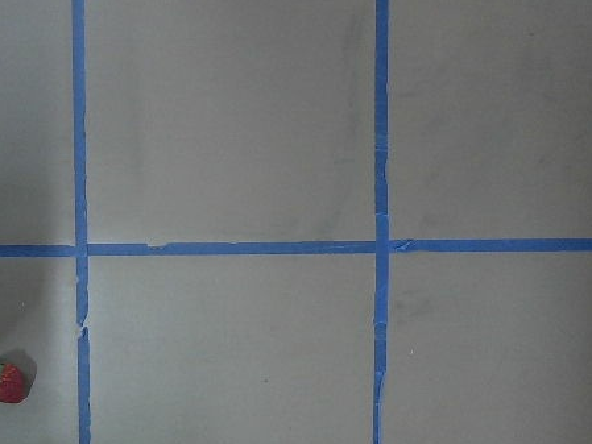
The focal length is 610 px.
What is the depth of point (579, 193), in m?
0.474
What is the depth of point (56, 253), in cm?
50.0
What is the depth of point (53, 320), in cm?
50.3
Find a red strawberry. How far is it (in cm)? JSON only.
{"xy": [0, 381], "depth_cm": 48.0}
